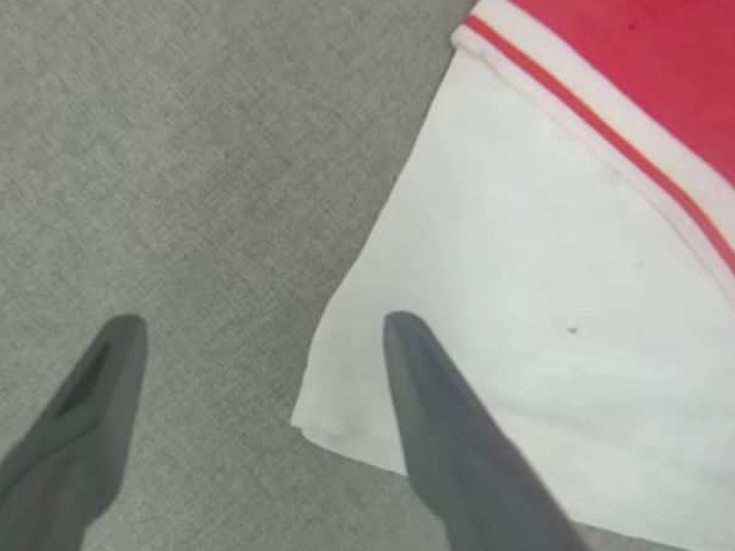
- what is distance of the spot at (446, 455) to the camera
- 0.079 m
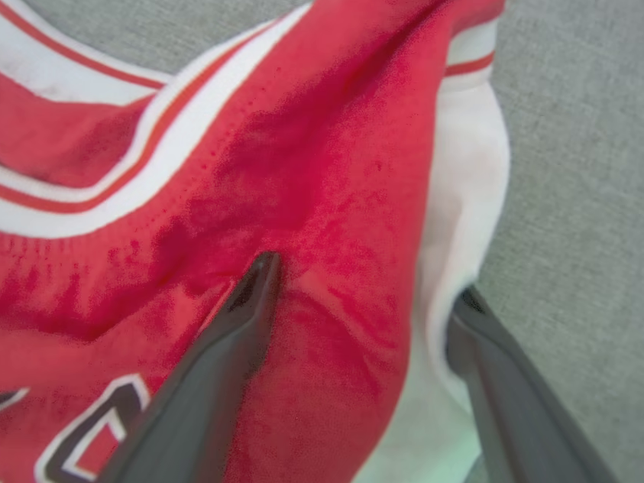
- what is distance of the spot at (186, 162) to the camera
- 0.093 m
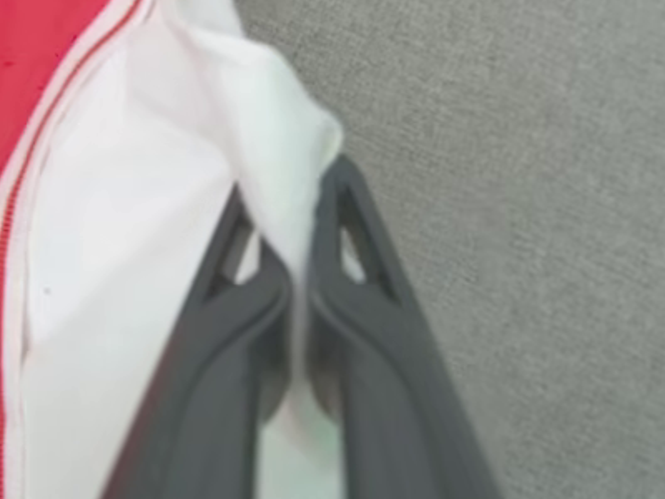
- what is distance of the spot at (615, 325) to the camera
- 0.258 m
